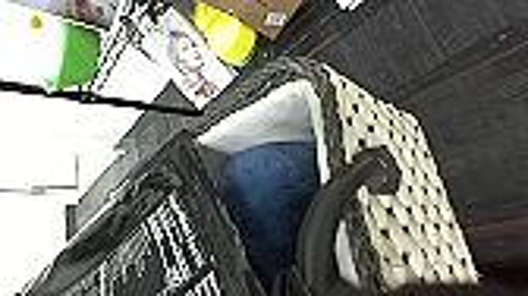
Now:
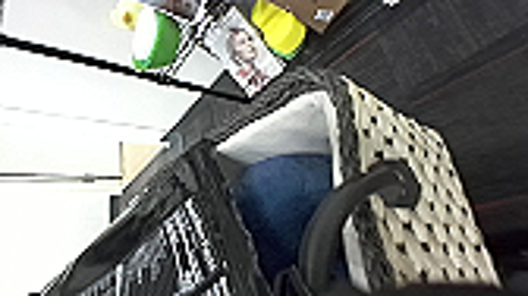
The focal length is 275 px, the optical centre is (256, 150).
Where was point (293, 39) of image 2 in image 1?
[242, 47]
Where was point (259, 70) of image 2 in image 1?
[207, 81]
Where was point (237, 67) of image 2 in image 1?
[182, 77]
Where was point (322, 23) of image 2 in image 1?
[274, 29]
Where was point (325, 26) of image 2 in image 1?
[278, 32]
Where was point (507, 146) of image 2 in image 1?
[476, 169]
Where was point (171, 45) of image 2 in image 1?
[87, 60]
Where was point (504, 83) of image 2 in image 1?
[472, 99]
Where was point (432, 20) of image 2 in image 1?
[394, 24]
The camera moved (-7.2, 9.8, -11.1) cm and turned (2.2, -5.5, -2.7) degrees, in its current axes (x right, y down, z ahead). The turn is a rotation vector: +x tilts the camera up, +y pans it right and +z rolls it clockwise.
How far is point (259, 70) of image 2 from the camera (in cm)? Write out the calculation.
Match in image 1: (207, 81)
Lens distortion: small
Corrected for the turn = (207, 81) rotated by (-2.2, 5.5, 2.7) degrees = (237, 91)
Parallax in x = 237 − 259 = -22 px
Pixels from centre = 237 − 256 = -19 px
Depth = (focal length × move right − pixels from centre × move ahead) ÷ parallax = (275 × (-7.2) − (-19) × (-11.1)) ÷ (-22) = (-1980 − 210.9) ÷ (-22) = -2190.9 ÷ (-22) = 99.6 cm
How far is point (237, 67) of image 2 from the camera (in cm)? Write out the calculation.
Match in image 1: (182, 77)
Lens distortion: small
Corrected for the turn = (182, 77) rotated by (-2.2, 5.5, 2.7) degrees = (213, 87)
Parallax in x = 213 − 237 = -24 px
Pixels from centre = 213 − 256 = -43 px
Depth = (focal length × move right − pixels from centre × move ahead) ÷ parallax = (275 × (-7.2) − (-43) × (-11.1)) ÷ (-24) = (-1980 − 477.3) ÷ (-24) = -2457.3 ÷ (-24) = 102.4 cm
